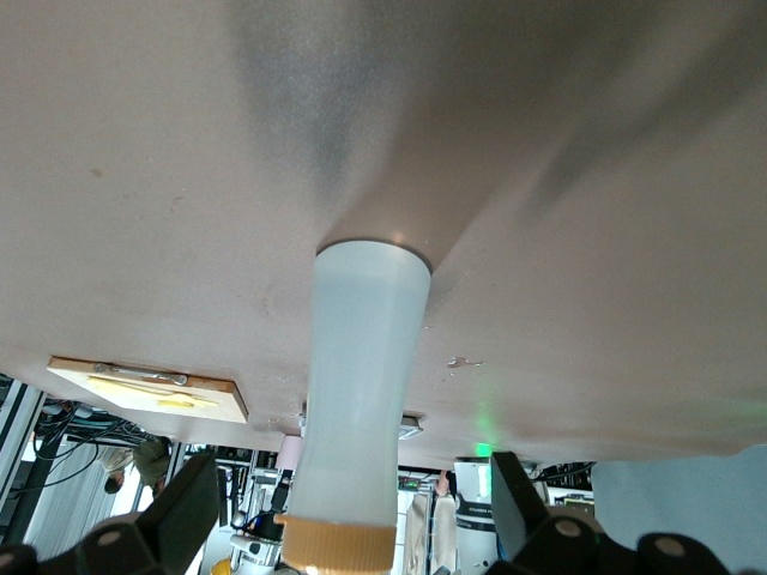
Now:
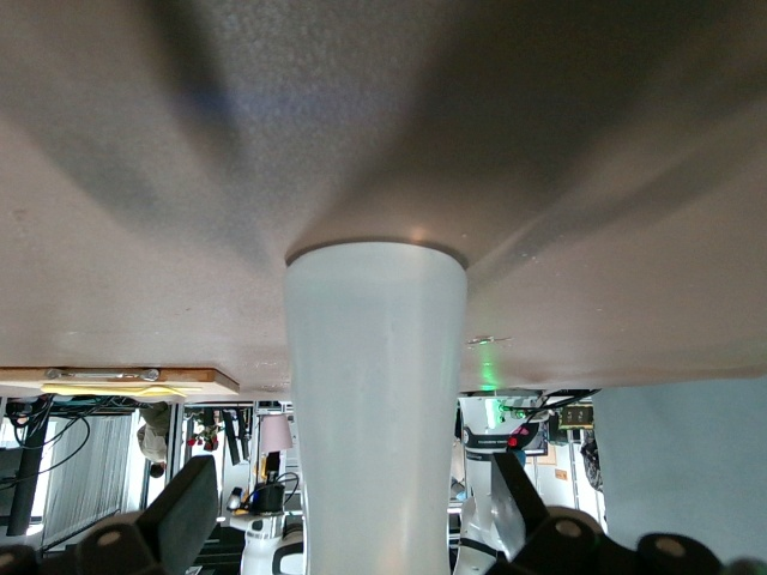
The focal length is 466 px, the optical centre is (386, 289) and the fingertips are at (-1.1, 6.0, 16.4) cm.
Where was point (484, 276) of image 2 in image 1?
[447, 282]
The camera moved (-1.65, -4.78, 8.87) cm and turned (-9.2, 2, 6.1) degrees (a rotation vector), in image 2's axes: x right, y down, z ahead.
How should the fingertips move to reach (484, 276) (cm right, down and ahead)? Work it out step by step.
Match in image 1: (447, 282)
Lens distortion: small
Without the rotation = (447, 282) rotated by (9.2, -2, -6.1) degrees = (426, 201)
Shift in y = 201 - 276 = -75 px
Pixels from centre = 201 - 289 = -88 px
Depth = (focal length * move down - pixels from centre * move ahead) / shift = (466 * (-4.78) - (-88) * 8.87) / (-75) = (-2227.48 - (-780.56)) / (-75) = -1446.92 / (-75) = 19.3 cm
Right of the camera = (x - centre x) * depth / focal length = (484 - 386) * 19.3 / 466 = 4.1 cm
Down from the camera = (y - centre y) * depth / focal length = (276 - 289) * 19.3 / 466 = -0.5 cm
Offset = (right, down, depth) - fingertips = (4.1, -0.5, 19.3) - (-1.1, 6.0, 16.4) = (5.2, -6.5, 2.9) cm
Is that point where the fingertips would close? no
